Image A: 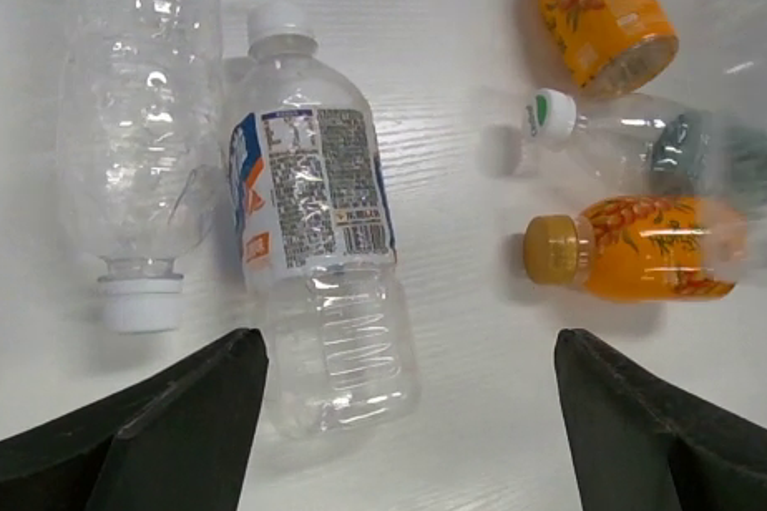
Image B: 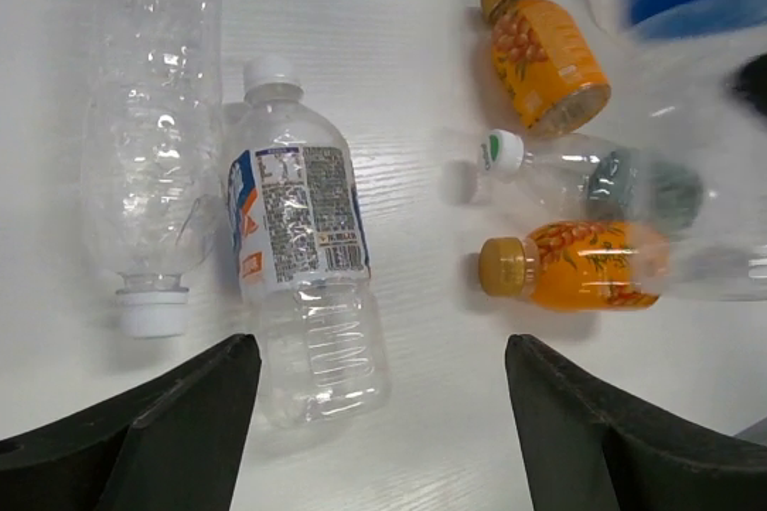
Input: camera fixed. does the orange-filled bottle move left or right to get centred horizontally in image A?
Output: left
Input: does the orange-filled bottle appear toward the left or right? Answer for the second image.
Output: right
